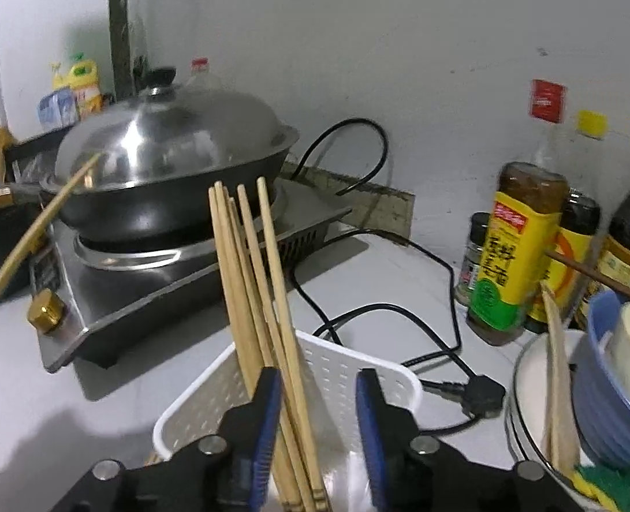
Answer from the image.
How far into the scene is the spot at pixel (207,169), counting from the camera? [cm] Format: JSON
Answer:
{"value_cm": 29.5}
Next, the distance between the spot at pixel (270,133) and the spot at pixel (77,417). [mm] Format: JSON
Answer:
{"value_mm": 352}
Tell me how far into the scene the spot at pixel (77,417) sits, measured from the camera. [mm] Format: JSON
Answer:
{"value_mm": 253}
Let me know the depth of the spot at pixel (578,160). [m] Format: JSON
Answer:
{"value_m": 0.269}
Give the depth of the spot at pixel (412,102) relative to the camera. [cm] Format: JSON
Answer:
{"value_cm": 43.1}
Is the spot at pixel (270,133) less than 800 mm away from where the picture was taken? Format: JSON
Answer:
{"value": true}
